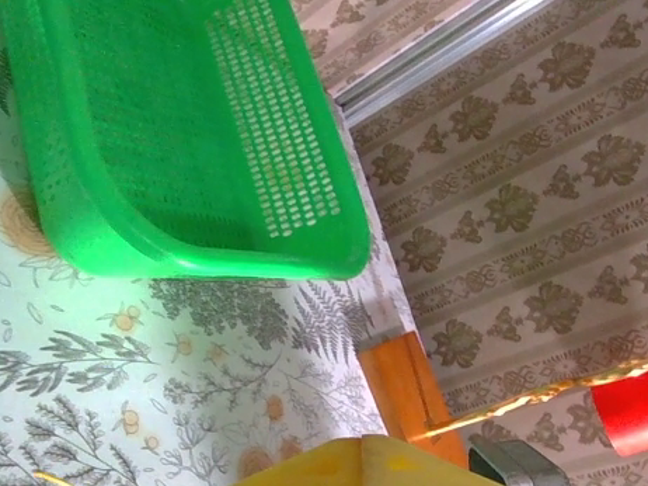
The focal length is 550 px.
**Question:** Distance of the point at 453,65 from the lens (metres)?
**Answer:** The point at 453,65 sits about 0.785 metres away.

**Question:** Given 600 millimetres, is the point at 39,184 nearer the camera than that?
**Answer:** Yes

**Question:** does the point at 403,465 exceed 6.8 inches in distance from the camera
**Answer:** No

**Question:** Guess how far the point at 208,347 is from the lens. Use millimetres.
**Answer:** Looks like 396 millimetres.

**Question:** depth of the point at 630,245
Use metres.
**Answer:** Maybe 0.629 metres.

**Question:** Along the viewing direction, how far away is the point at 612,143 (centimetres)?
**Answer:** I'd say 65.4 centimetres.

